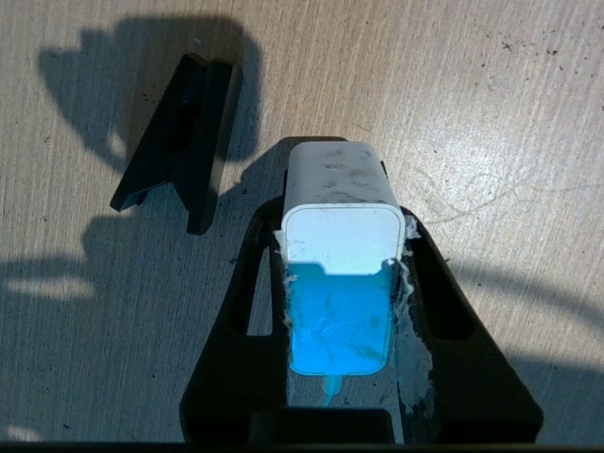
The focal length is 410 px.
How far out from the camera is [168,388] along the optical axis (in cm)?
17.4

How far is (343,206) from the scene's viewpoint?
10.3 centimetres

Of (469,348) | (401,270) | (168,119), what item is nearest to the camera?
(469,348)

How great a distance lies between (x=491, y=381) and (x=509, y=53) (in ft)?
0.383

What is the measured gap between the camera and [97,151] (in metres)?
0.152

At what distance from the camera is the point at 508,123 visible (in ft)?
0.481

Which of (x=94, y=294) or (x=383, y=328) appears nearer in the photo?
(x=383, y=328)

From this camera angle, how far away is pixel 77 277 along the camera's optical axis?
0.541 ft

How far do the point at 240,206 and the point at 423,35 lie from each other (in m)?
0.087

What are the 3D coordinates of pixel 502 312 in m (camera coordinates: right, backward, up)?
(0.079, -0.161, -0.034)

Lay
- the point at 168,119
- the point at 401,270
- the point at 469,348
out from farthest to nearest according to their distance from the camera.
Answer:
the point at 168,119 → the point at 401,270 → the point at 469,348

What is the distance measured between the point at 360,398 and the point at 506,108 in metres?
0.125

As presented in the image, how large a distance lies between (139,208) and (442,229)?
0.378 ft

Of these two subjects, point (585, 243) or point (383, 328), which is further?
point (585, 243)

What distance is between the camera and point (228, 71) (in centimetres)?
13.2

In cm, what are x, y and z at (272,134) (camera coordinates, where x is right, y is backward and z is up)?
(-1.1, -14.8, 3.3)

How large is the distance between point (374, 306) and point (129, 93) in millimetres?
113

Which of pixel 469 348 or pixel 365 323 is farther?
pixel 365 323

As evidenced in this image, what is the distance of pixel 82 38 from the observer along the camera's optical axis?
0.468ft

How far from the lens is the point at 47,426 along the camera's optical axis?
183mm

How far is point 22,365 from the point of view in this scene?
0.580ft

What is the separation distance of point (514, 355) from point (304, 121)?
4.90 inches

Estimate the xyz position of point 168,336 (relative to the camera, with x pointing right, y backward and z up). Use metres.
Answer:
(-0.056, -0.168, -0.046)
